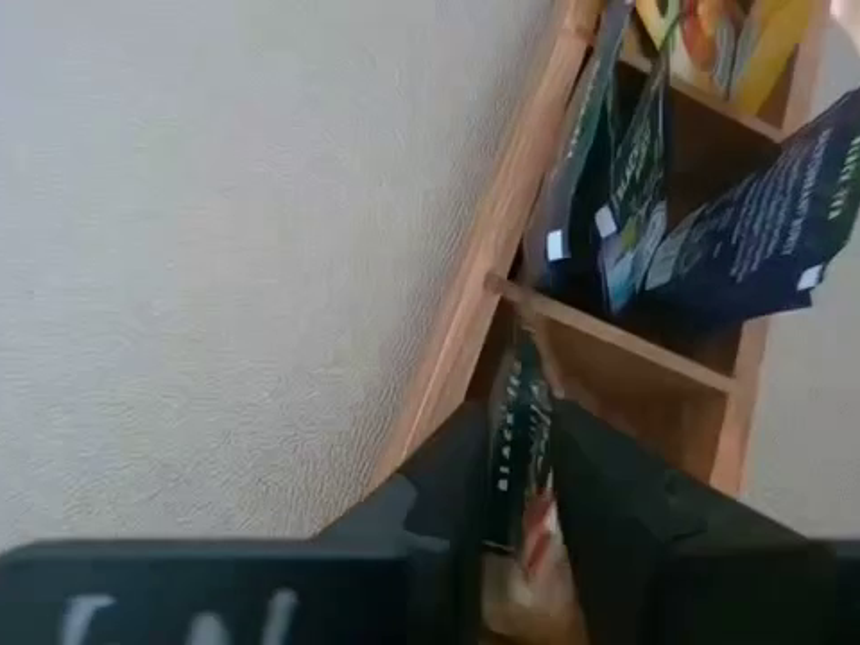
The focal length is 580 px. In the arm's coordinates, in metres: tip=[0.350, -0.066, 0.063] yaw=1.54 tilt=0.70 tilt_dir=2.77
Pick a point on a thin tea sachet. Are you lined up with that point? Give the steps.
Thin tea sachet: pixel (516, 430)
Where the gripper would land if lowered vertically: (517, 430)
Offset right in the picture ≈ 0.000 m
Offset up in the picture ≈ 0.000 m
Picture right, in the arm's axes = (cos(yaw), sin(yaw)) = (cos(1.54), sin(1.54)) = (0.031, 1.000)
Picture up, in the arm's axes = (-sin(yaw), cos(yaw)) = (-1.000, 0.031)
Move = offset right × picture right + offset up × picture up = 0.000 × (0.031, 1.000) + 0.000 × (-1.000, 0.031) = (0.000, 0.000) m
Goal = tip + move = (0.350, -0.066) + (0.000, 0.000) = (0.350, -0.066) m
Length of the move = √(0.000² + 0.000²) = 0.000 m
Lined up (within 0.02 m)? 0.000 < 0.02, so yes
